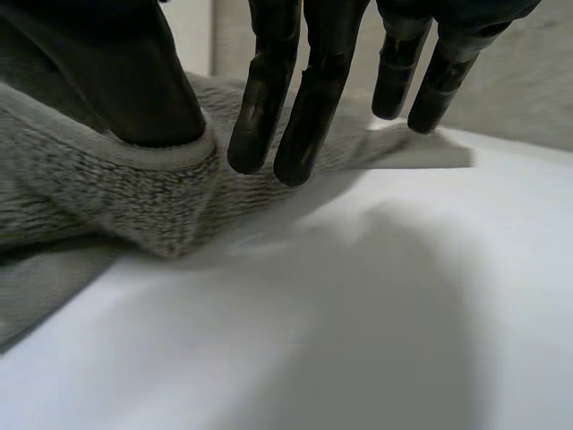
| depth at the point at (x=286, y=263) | 149 mm. |
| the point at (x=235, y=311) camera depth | 121 mm. |
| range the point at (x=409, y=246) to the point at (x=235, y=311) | 94 mm. |
